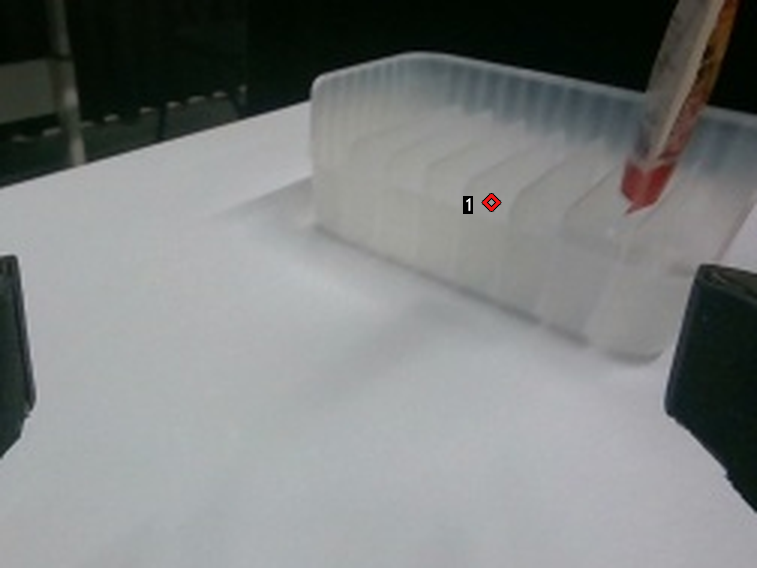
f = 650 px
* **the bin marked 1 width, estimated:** 21.5 cm.
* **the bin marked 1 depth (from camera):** 32.8 cm.
